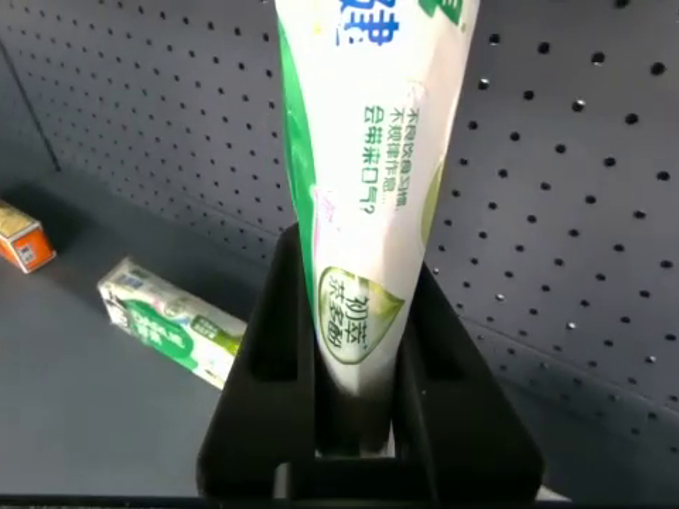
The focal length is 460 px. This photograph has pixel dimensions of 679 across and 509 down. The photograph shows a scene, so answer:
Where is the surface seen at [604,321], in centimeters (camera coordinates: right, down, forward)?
(17.4, 4.4, 31.4)

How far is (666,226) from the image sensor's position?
258mm

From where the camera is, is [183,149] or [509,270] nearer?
[509,270]

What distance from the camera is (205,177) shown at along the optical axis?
453mm

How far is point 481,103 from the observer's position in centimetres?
27.0

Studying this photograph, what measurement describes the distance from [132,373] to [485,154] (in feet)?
1.116

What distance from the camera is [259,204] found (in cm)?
43.4

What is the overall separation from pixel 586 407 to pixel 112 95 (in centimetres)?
51.2

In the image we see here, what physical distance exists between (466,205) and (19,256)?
0.445 metres

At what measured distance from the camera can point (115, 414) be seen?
0.373 metres

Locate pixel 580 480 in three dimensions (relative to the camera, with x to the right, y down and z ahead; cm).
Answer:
(17.6, 16.5, 34.7)

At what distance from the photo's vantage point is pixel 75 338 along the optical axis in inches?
16.71

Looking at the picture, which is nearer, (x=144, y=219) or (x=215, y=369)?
(x=215, y=369)

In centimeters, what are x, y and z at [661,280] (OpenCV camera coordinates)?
(18.6, 1.5, 27.7)

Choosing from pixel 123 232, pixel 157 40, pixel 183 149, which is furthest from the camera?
pixel 123 232

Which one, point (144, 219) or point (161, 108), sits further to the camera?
point (144, 219)

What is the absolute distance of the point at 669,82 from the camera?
22.0cm

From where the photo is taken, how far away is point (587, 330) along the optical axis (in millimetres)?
326

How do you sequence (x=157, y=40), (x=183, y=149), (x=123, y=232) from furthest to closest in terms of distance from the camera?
1. (x=123, y=232)
2. (x=183, y=149)
3. (x=157, y=40)

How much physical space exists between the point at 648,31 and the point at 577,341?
0.205 m

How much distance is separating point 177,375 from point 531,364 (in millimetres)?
297

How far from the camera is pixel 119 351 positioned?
1.366 ft

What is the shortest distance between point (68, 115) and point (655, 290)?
0.586m
